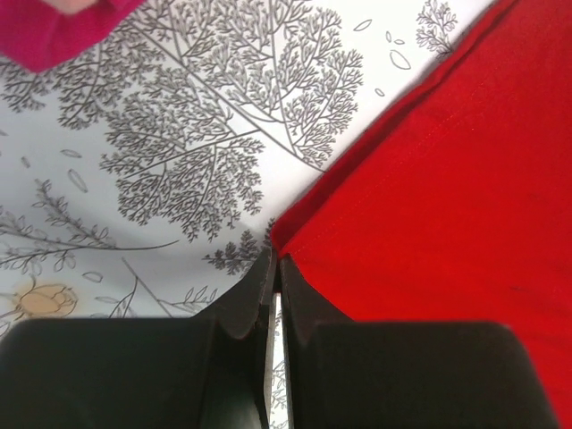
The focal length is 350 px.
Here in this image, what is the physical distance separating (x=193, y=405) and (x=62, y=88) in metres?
0.12

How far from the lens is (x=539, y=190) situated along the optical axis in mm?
178

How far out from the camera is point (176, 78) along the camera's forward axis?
11.8 cm

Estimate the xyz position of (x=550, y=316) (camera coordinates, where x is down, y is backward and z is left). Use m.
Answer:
(0.062, -0.218, -0.171)

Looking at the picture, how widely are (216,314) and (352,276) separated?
0.316 ft

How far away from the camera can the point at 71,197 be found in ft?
0.41

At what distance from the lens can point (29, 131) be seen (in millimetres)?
112

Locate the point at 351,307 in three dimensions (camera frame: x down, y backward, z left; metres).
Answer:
(0.044, -0.172, -0.036)

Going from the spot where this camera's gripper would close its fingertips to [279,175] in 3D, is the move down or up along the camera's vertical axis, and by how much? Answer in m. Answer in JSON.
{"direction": "up", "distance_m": 0.035}

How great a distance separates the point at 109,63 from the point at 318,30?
72 mm

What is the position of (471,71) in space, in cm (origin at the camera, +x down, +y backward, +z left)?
(-6.1, -14.3, -8.0)

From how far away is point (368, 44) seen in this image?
0.13m

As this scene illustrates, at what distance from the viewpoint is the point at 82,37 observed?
98mm

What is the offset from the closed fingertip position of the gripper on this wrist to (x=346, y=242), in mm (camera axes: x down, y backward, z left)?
(-7, -8, -31)

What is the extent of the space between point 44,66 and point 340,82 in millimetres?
96

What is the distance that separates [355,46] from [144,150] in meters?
0.09

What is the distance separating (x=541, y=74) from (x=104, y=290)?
8.16 inches

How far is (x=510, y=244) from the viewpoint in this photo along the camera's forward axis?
187 mm

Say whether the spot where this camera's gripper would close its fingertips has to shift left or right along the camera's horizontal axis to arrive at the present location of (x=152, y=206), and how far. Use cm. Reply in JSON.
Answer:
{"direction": "left", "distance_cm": 4.7}

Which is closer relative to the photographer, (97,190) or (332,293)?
(97,190)

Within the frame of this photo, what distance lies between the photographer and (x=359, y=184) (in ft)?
0.49

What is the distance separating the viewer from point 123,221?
0.13 m

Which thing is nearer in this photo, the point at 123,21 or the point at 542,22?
the point at 123,21

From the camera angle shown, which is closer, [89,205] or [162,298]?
[89,205]

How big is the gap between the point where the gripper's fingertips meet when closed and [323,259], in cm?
2.2
